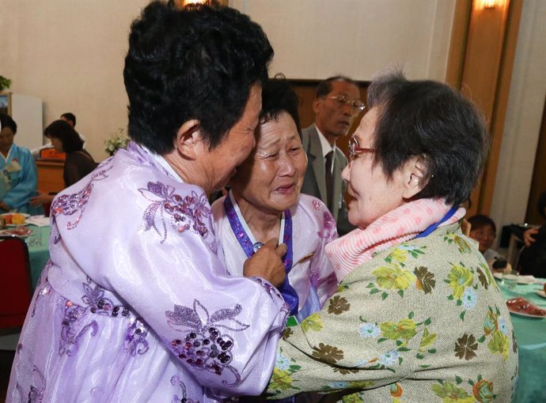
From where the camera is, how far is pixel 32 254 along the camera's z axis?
3135 mm

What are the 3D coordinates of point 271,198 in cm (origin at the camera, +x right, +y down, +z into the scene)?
(0, -1, 162)

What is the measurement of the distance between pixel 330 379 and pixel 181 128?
0.60 m

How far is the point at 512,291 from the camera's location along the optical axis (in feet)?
9.91

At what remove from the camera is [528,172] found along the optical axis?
6277mm

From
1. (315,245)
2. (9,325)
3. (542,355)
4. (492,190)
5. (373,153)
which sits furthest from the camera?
(492,190)

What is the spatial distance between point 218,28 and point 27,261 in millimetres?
2394

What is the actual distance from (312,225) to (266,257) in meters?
0.59

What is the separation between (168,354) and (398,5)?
6567 mm

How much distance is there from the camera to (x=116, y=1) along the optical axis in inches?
325

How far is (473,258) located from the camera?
0.97 m

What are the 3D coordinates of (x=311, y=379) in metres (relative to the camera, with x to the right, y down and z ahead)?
(0.08, 0.36, 0.90)

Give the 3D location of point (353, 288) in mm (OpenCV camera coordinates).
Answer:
(160, 173, 902)

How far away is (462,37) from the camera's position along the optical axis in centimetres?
616

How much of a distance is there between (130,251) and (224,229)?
0.85m

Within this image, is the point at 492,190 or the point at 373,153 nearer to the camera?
the point at 373,153

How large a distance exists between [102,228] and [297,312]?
0.92 metres

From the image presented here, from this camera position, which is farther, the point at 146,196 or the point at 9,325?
the point at 9,325

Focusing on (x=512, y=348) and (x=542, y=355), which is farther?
(x=542, y=355)

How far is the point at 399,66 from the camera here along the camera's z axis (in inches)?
46.2

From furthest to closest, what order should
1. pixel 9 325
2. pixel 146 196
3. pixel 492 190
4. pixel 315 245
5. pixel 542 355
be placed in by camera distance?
pixel 492 190 > pixel 9 325 > pixel 542 355 > pixel 315 245 > pixel 146 196

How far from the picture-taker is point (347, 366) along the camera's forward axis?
87 centimetres

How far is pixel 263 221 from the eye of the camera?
1.71 meters
